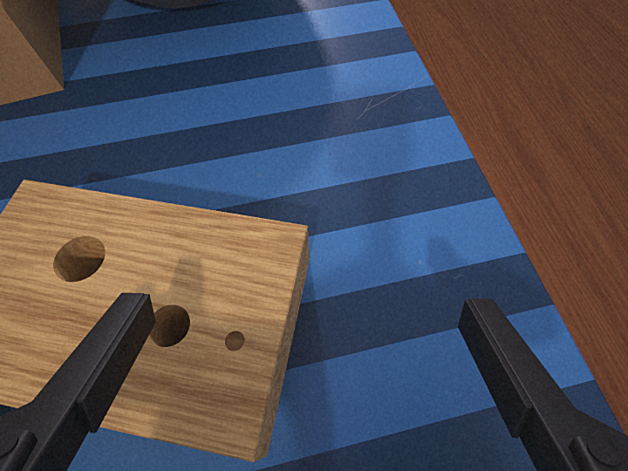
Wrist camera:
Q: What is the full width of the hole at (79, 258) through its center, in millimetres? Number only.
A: 18
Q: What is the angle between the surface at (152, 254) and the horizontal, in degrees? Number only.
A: 0
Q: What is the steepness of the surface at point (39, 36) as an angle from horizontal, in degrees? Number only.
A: 90
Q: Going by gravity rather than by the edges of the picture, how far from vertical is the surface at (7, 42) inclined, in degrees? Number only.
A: 0
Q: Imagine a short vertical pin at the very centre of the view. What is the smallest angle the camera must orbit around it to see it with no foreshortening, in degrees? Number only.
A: 63
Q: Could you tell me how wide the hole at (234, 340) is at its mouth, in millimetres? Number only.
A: 7
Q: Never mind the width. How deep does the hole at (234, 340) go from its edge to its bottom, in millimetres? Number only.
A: 3
